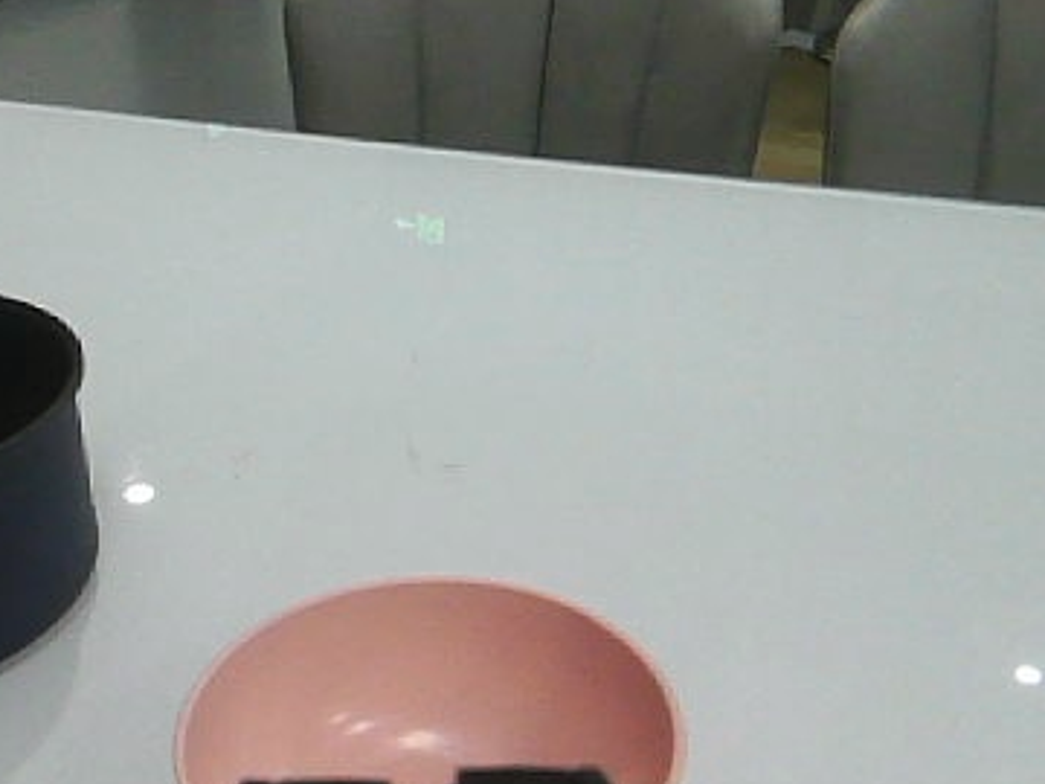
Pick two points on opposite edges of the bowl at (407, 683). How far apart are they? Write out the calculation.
True size ≈ 13.2 cm
Opposite edges: (177, 769), (659, 679)
Apparent size = √((659 − 177)² + (769 − 679)²) = 490 px
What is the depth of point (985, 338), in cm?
69.8
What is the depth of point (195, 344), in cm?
72.3
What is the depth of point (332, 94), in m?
1.425
